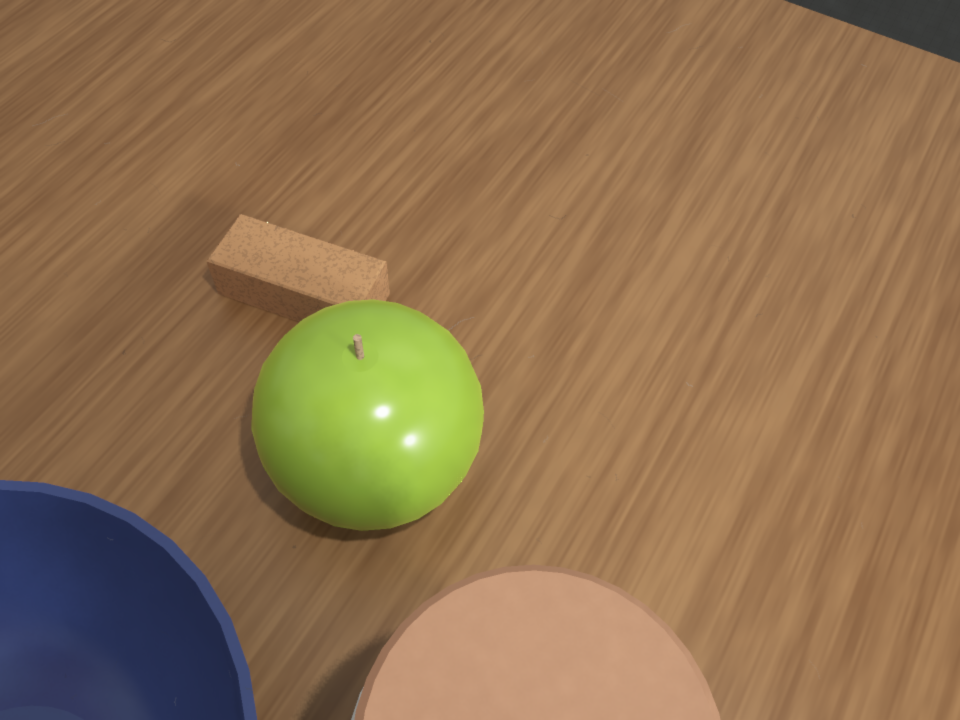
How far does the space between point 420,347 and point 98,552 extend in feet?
0.376

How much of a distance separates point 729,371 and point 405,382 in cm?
15.0

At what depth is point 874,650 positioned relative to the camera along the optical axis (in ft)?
0.976

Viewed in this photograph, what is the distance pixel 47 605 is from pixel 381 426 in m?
0.121

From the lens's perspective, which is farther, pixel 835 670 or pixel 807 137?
pixel 807 137

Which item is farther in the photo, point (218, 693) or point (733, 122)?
point (733, 122)

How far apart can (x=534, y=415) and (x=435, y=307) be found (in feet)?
0.211

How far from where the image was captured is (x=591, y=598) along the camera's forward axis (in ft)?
0.599

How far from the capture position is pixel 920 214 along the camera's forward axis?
405 millimetres

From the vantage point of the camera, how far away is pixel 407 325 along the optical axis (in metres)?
0.283

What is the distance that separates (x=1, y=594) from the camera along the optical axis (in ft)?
0.907

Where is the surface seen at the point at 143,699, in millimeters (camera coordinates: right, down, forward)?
(-104, 104, 274)

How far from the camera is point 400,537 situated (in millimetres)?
315

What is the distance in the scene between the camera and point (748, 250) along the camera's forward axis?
1.282 feet

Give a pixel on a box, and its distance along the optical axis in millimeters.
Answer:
[292,270], 349 millimeters

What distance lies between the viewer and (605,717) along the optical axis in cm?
17.0

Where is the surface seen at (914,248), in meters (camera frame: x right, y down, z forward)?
(0.192, -0.049, 0.394)

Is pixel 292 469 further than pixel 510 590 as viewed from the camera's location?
Yes
